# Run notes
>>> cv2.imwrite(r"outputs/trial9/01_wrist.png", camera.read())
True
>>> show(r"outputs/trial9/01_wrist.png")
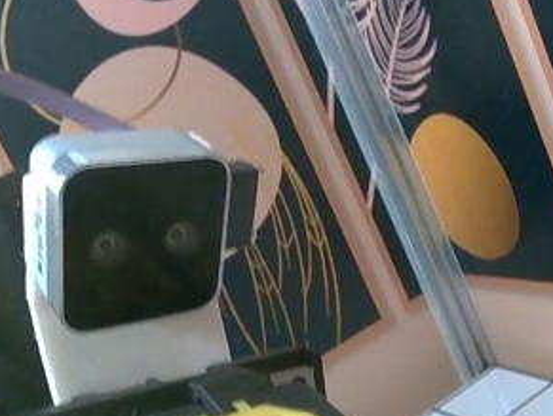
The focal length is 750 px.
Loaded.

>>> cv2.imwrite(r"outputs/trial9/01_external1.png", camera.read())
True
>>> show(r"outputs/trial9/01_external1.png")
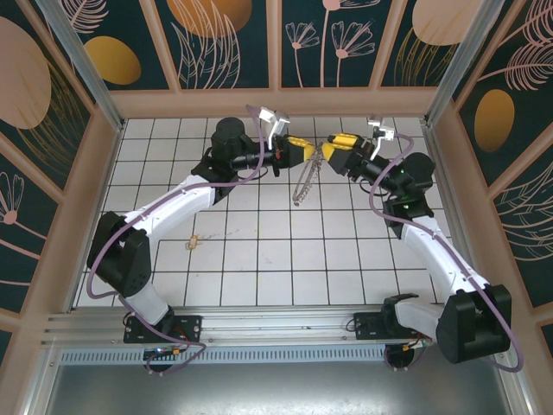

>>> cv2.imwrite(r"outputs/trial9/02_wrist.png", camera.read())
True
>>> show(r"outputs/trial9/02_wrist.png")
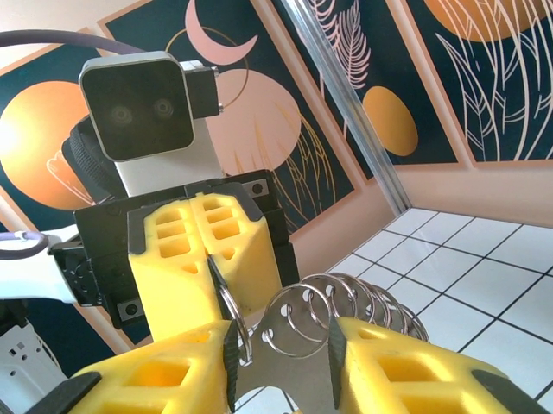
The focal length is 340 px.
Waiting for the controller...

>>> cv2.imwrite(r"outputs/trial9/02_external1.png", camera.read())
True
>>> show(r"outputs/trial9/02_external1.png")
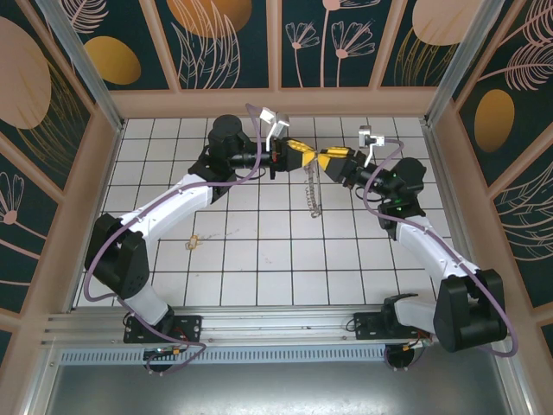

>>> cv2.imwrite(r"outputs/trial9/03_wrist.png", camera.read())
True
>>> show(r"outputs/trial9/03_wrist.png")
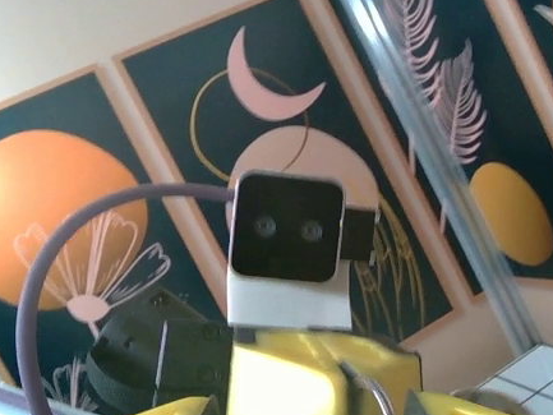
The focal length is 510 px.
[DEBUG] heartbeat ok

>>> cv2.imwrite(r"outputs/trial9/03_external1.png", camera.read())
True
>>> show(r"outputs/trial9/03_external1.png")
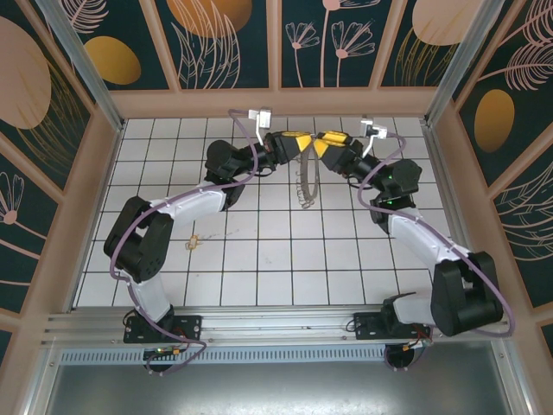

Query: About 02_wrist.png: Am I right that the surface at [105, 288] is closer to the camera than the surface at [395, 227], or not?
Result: Yes.
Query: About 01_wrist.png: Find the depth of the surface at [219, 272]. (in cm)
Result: 19.0
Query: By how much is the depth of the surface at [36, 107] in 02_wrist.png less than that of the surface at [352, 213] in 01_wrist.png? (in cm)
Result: 24.4
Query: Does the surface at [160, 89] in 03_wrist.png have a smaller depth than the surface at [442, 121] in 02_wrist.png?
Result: No.
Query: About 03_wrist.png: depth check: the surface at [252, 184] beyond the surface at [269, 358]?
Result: Yes.
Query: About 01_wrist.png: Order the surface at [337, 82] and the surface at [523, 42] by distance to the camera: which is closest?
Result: surface at [523, 42]
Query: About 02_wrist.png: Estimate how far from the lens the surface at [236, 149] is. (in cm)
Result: 80.3
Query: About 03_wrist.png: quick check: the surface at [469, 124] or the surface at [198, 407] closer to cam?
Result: surface at [198, 407]
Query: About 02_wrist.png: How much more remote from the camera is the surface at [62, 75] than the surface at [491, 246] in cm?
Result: 9.4
